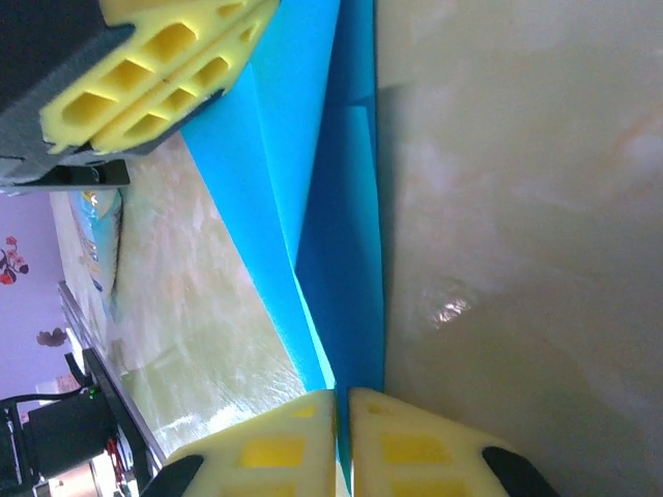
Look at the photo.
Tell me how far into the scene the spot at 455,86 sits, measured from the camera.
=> approx. 0.065 metres
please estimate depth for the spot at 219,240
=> approx. 0.144 metres
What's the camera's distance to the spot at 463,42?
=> approx. 0.063 metres
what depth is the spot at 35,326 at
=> approx. 0.611 metres
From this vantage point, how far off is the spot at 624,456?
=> approx. 0.056 metres
